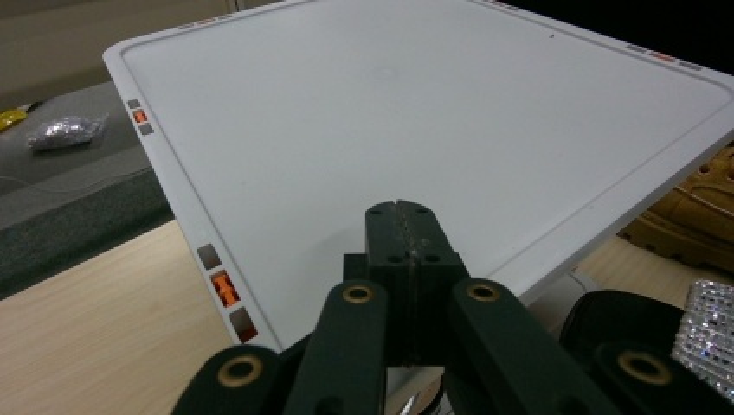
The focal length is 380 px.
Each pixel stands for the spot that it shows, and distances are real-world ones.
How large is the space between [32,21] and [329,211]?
4.647ft

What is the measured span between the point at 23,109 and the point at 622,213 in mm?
2337

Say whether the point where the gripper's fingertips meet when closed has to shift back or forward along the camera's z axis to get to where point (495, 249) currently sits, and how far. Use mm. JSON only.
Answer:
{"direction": "back", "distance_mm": 18}

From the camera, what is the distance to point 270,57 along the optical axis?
0.697 ft

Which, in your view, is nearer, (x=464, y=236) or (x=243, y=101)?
(x=464, y=236)

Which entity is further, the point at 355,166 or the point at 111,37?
the point at 111,37

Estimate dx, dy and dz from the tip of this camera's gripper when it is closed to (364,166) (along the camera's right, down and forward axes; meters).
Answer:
(-0.010, -0.023, 0.028)

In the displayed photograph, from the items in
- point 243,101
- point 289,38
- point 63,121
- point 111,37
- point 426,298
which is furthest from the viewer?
point 63,121

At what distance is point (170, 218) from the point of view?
4.048ft

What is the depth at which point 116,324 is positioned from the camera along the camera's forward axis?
28.2cm

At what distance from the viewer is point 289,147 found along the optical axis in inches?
6.04

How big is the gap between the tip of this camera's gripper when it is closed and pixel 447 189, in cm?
2.3

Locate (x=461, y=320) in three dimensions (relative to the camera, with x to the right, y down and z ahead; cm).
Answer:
(1.7, 2.0, 6.6)

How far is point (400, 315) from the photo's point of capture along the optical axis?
3.03 inches

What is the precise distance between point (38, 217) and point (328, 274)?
1.596 metres

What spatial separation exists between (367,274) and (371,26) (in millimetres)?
207

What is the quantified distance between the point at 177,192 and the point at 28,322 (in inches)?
10.36

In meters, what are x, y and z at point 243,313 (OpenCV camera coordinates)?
(-0.029, 0.025, 0.089)

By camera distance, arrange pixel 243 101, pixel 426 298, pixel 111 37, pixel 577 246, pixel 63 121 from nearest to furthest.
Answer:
pixel 426 298
pixel 577 246
pixel 243 101
pixel 111 37
pixel 63 121

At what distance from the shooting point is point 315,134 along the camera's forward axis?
16.0 centimetres

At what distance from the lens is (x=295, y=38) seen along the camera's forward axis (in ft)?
0.756

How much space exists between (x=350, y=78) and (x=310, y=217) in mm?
100

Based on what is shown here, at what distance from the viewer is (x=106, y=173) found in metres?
1.411

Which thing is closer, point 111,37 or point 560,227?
point 560,227

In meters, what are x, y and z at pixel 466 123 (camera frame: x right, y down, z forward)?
(0.043, -0.036, 0.162)

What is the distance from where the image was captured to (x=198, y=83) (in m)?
0.193

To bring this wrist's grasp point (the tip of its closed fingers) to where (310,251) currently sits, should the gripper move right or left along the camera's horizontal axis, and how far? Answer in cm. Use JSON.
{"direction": "left", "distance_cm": 2.5}
